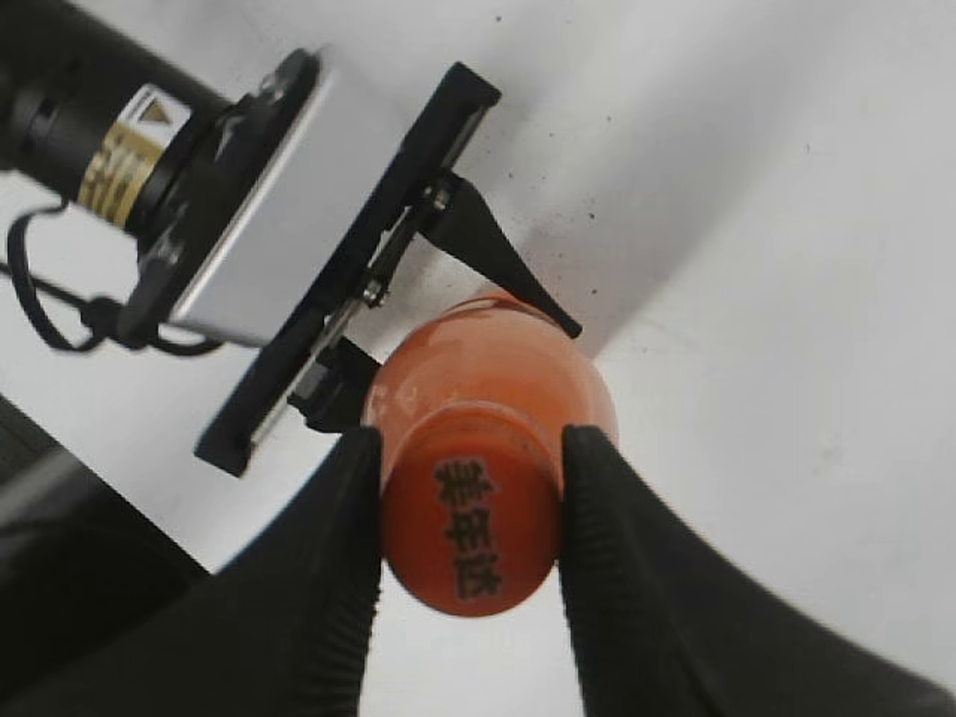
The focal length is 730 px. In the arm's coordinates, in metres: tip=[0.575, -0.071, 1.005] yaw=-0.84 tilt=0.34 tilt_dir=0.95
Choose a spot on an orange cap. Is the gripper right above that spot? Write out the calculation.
Orange cap: at (466, 516)
Where the gripper would land: (474, 485)
Error right in the picture ~ 0.000 m
Error up in the picture ~ -0.001 m
Picture right, in the arm's axes = (cos(yaw), sin(yaw)) = (cos(-0.84), sin(-0.84)) = (0.667, -0.745)
Picture up, in the arm's axes = (-sin(yaw), cos(yaw)) = (0.745, 0.667)
Move = error right * picture right + error up * picture up = 0.000 * (0.667, -0.745) + (-0.001) * (0.745, 0.667) = (-0.001, -0.001) m
Goal = tip + move = (0.575, -0.071) + (-0.001, -0.001) = (0.574, -0.072) m
Length of the move = sqrt((-0.001)**2 + (-0.001)**2) = 0.001 m
Lined up (within 0.02 m)? 0.001 < 0.02, so yes
